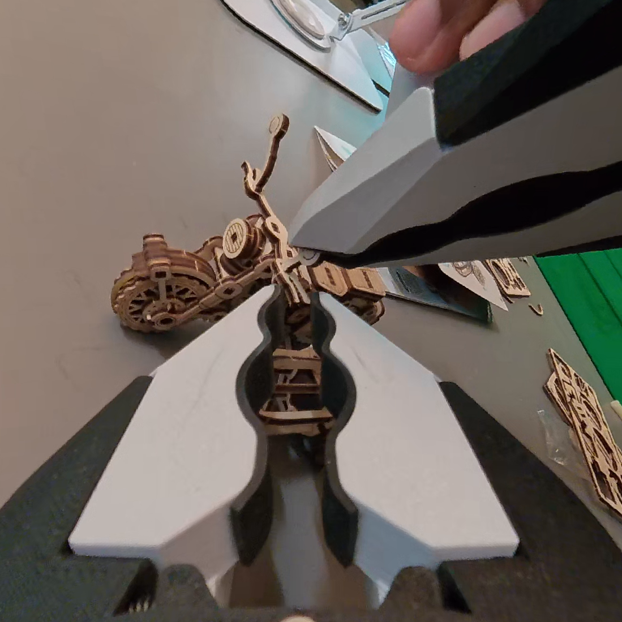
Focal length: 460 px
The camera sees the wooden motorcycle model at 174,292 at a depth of 6.3 in.
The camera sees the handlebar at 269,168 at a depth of 6.5 in.
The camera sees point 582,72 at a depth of 2.7 in.
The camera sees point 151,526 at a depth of 2.5 in.
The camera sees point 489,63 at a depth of 3.1 in.
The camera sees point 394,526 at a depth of 2.6 in.
